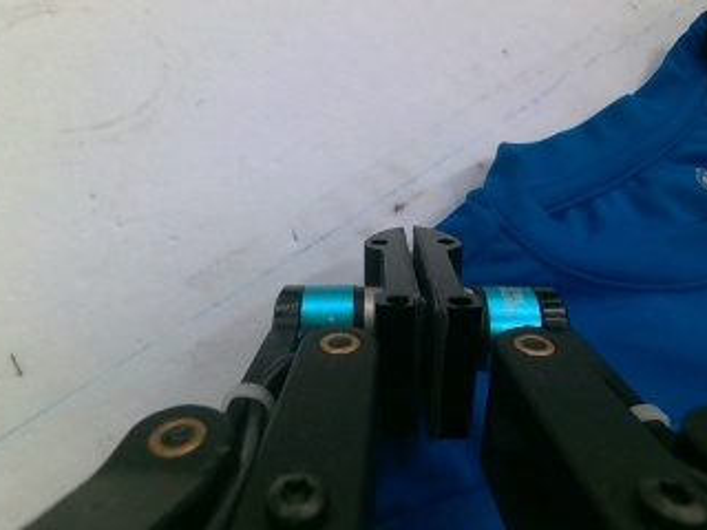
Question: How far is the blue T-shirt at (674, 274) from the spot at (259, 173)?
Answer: 11.9 cm

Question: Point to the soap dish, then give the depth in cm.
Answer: This photo doesn't show any soap dish.

